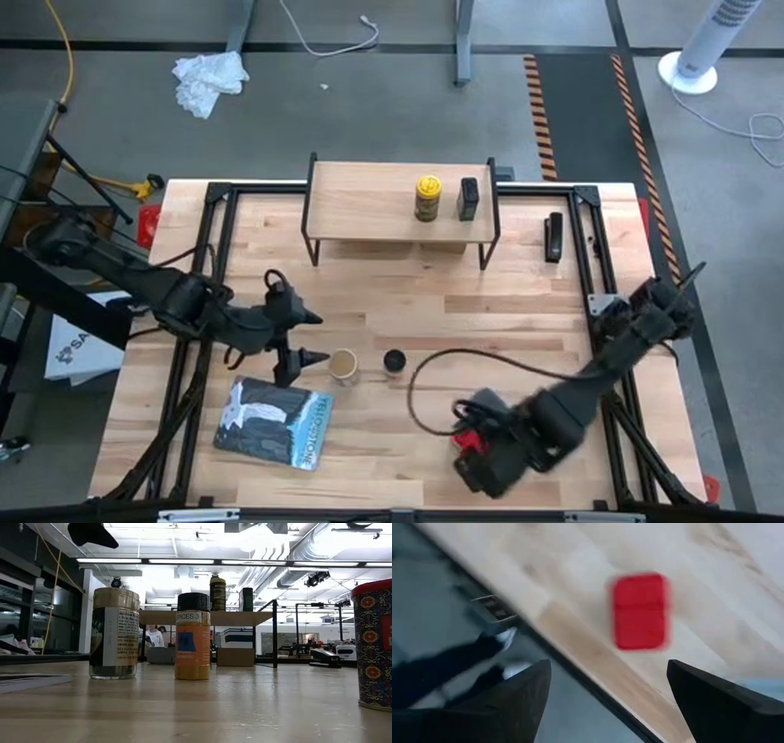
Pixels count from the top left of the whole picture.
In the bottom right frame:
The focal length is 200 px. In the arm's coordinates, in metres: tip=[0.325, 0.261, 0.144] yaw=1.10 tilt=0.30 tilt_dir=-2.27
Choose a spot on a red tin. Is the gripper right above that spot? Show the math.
Red tin: at (641, 611)
Going straight down, the gripper lands at: (627, 633)
Error right in the picture ≈ 0.011 m
Error up in the picture ≈ 0.019 m
Picture right, in the arm's axes = (cos(yaw), sin(yaw)) = (cos(1.10), sin(1.10)) = (0.454, 0.891)
Picture up, in the arm's axes = (-sin(yaw), cos(yaw)) = (-0.891, 0.454)
Move = error right × picture right + error up × picture up = 0.011 × (0.454, 0.891) + 0.019 × (-0.891, 0.454) = (-0.012, 0.018) m
New position = tip + move = (0.325, 0.261) + (-0.012, 0.018) = (0.313, 0.279) m
Length of the move = √((-0.012)² + 0.018²) = 0.022 m
Lined up (within 0.02 m)? 0.022 ≥ 0.02, so no
